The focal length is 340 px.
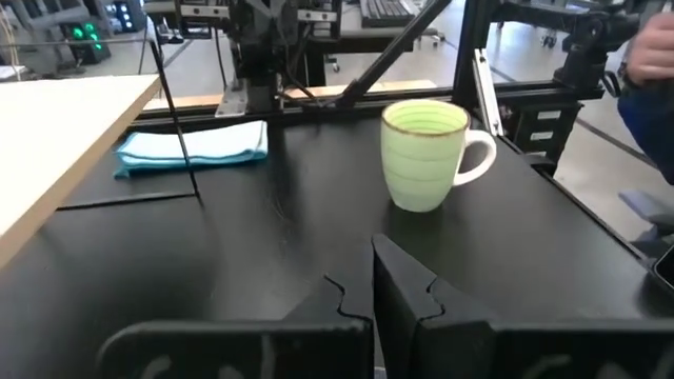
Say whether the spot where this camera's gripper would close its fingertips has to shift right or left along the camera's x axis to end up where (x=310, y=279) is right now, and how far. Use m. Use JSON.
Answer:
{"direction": "left", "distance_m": 0.037}

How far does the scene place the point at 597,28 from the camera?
58.5 cm

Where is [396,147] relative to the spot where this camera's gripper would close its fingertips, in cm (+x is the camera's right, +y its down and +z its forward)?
(4.6, -6.4, 22.6)

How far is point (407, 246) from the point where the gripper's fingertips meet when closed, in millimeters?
242

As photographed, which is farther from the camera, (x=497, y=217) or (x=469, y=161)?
(x=469, y=161)

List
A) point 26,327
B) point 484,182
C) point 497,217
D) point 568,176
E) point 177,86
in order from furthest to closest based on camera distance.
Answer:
point 177,86 → point 568,176 → point 484,182 → point 497,217 → point 26,327

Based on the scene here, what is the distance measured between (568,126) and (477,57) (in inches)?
10.29

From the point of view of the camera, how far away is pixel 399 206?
39.2 centimetres

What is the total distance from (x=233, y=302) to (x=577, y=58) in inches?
28.50

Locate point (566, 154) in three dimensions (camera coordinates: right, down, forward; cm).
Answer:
(146.2, -25.2, 218.4)

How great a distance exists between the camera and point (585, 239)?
34.1cm

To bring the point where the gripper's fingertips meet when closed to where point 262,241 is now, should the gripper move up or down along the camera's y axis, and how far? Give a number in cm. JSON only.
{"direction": "down", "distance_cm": 3.1}

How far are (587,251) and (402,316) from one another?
0.35 m

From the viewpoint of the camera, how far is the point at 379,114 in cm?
60.5

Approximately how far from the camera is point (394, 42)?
1.849 ft

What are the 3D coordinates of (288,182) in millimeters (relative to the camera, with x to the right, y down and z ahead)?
(-66, -14, 439)

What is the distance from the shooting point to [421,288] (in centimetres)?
6.9

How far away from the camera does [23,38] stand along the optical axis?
132.57 inches

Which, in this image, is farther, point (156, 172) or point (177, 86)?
point (177, 86)

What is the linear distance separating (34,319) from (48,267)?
6.4 cm

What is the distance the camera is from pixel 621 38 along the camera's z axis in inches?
23.06

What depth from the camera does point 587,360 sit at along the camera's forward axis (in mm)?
37

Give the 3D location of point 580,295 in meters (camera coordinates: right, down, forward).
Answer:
(0.206, 0.087, 0.288)

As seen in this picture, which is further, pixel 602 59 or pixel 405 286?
pixel 602 59

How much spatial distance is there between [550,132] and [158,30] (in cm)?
105.2

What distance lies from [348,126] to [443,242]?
0.29m

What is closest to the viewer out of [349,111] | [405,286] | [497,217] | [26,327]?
[405,286]
